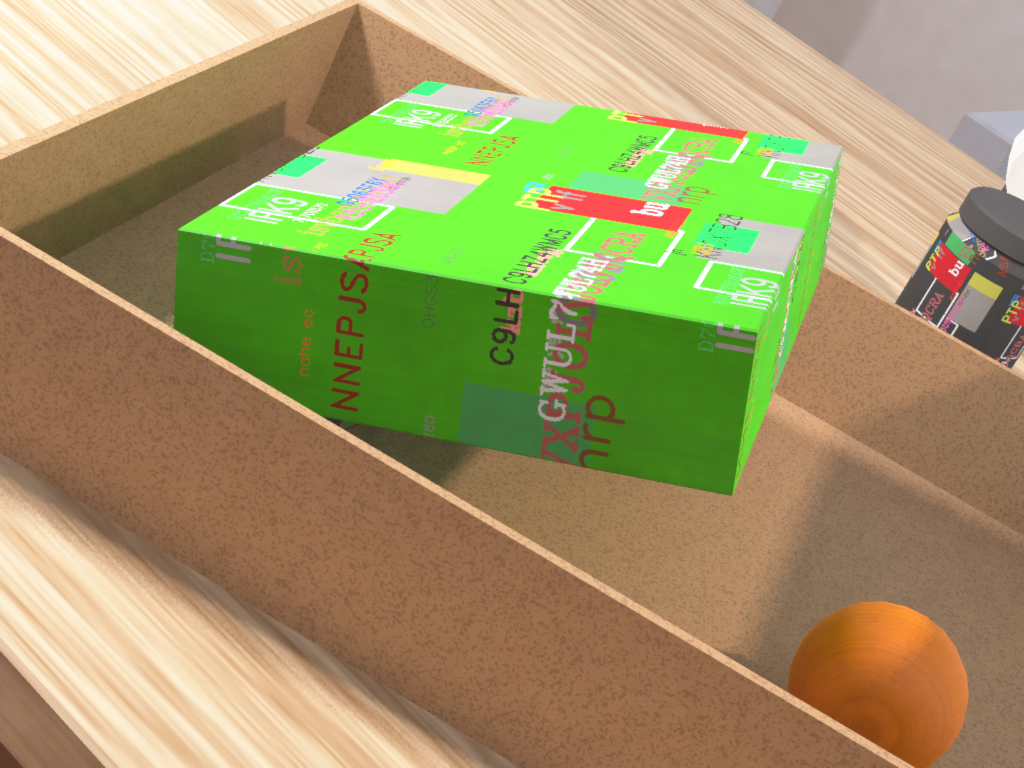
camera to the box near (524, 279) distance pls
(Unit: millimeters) 664 millimetres.
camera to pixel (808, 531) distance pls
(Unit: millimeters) 907 millimetres.
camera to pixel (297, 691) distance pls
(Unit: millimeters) 654 millimetres.
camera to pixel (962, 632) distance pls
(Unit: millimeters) 890 millimetres.
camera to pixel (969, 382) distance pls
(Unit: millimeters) 990 millimetres.
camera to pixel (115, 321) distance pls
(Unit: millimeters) 661 millimetres.
